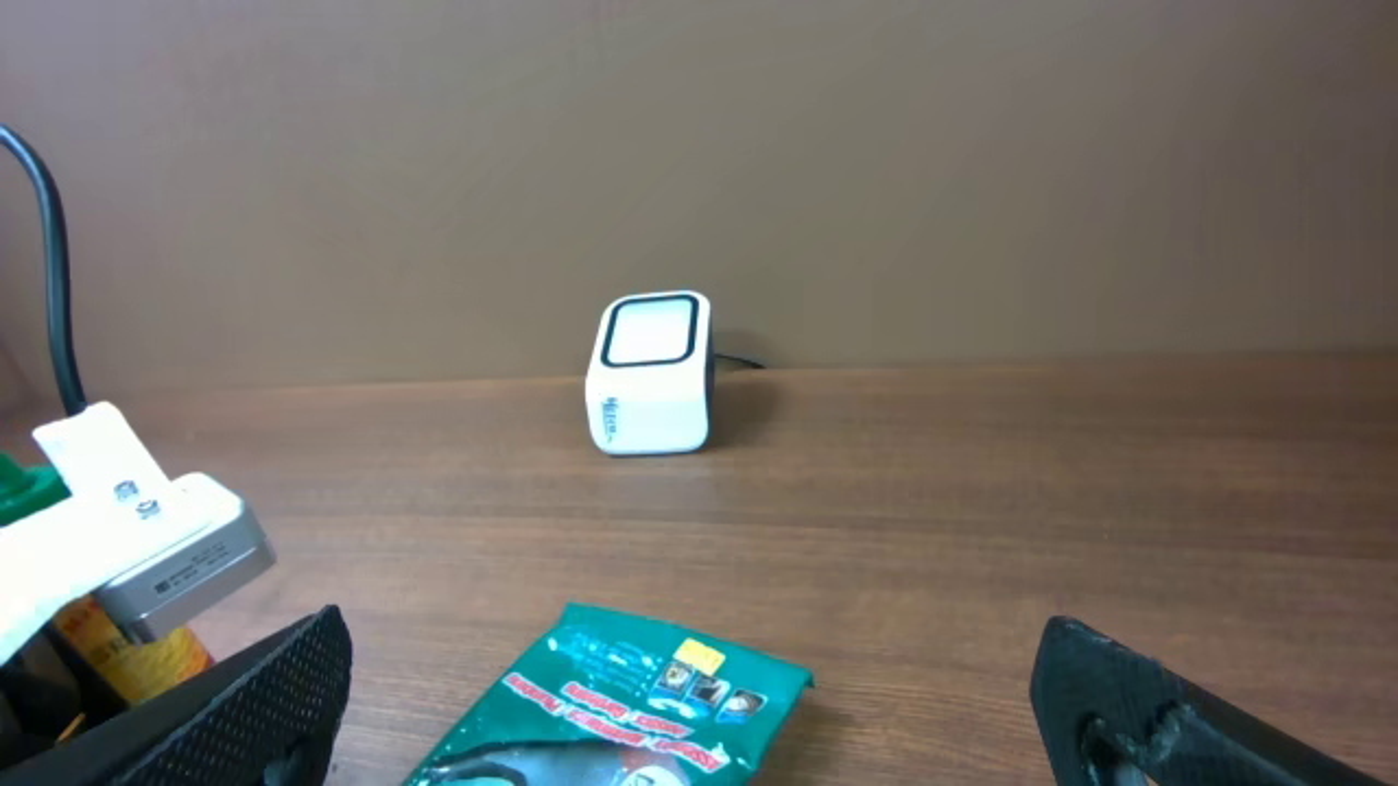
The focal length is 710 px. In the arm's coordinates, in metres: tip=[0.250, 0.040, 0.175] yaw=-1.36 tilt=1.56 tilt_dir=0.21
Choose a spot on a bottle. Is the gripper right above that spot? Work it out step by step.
Bottle: pixel (143, 669)
Going straight down, the gripper lands: below the image
Gap right in the image ≈ -0.239 m
Gap up in the image ≈ 0.136 m
Image right, in the arm's axes = (cos(yaw), sin(yaw)) = (cos(-1.36), sin(-1.36)) = (0.209, -0.978)
Image up, in the arm's axes = (-sin(yaw), cos(yaw)) = (0.978, 0.209)
Move = gap right × image right + gap up × image up = -0.239 × (0.209, -0.978) + 0.136 × (0.978, 0.209) = (0.083, 0.262) m
Goal = tip + move = (0.250, 0.040) + (0.083, 0.262) = (0.333, 0.302) m
Length of the move = √(0.083² + 0.262²) = 0.275 m
Lined up (within 0.02 m)? 0.275 ≥ 0.02, so no
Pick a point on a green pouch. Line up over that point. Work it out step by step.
Green pouch: pixel (634, 701)
Going straight down, the gripper lands: below the image
Gap right in the image ≈ -0.048 m
Gap up in the image ≈ 0.144 m
Image right, in the arm's axes = (cos(yaw), sin(yaw)) = (cos(-1.36), sin(-1.36)) = (0.209, -0.978)
Image up, in the arm's axes = (-sin(yaw), cos(yaw)) = (0.978, 0.209)
Move = gap right × image right + gap up × image up = -0.048 × (0.209, -0.978) + 0.144 × (0.978, 0.209) = (0.131, 0.077) m
Goal = tip + move = (0.250, 0.040) + (0.131, 0.077) = (0.381, 0.117) m
Length of the move = √(0.131² + 0.077²) = 0.152 m
Already lined up (within 0.02 m)? 0.152 ≥ 0.02, so no
